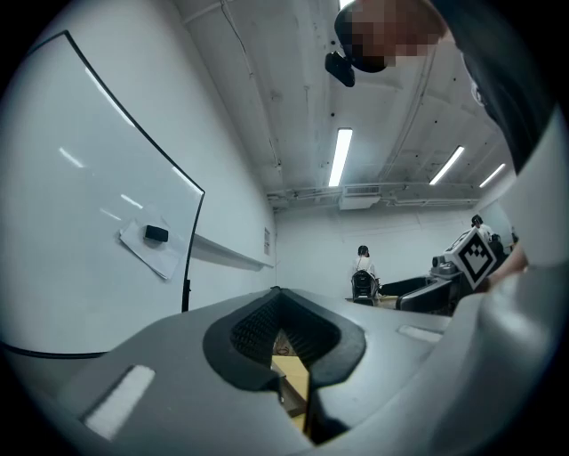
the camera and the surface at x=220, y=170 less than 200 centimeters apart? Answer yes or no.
yes
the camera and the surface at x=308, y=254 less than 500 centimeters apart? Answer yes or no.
yes
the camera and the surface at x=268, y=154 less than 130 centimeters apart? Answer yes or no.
no
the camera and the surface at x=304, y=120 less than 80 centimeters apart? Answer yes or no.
no
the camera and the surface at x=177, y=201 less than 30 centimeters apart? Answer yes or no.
no
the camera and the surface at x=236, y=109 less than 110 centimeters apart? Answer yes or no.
no
